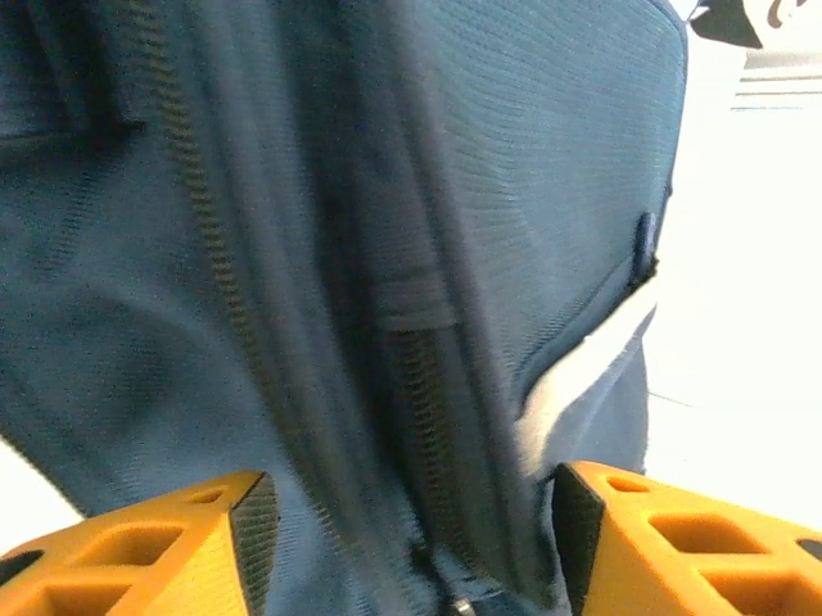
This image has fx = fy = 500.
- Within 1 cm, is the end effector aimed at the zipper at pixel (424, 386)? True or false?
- False
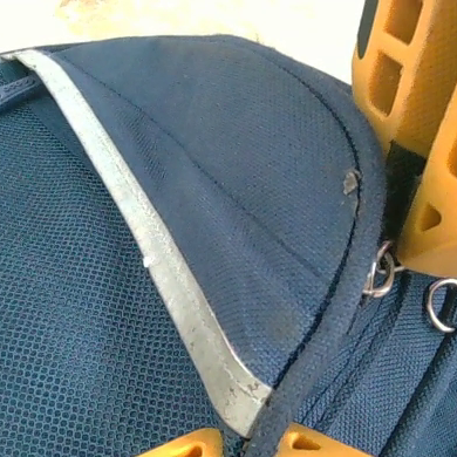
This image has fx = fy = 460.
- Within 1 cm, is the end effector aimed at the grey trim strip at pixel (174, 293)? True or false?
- False
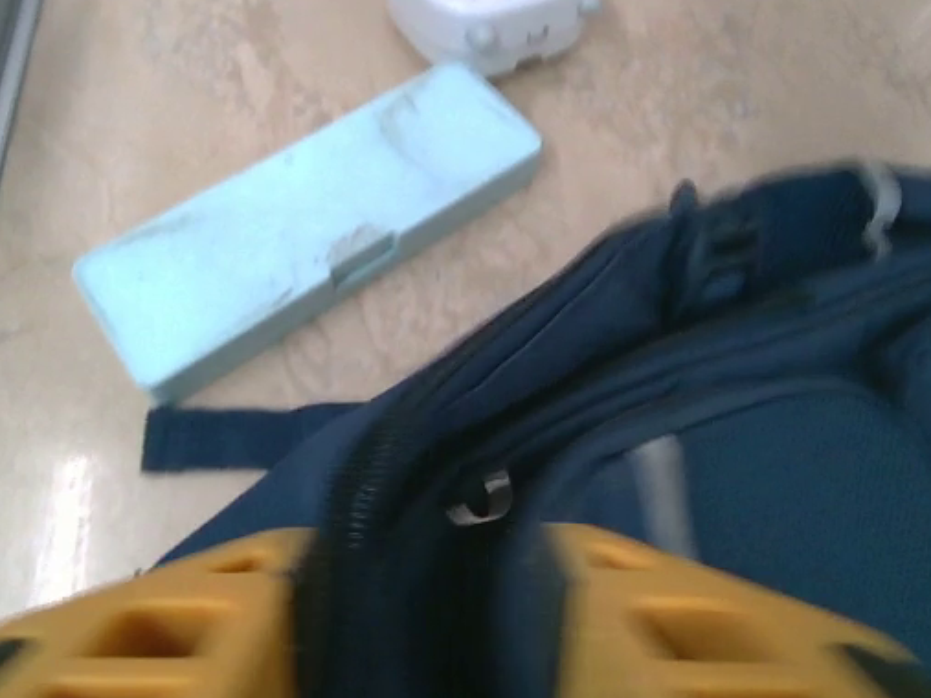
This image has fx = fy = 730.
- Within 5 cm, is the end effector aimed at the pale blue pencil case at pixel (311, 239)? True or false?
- False
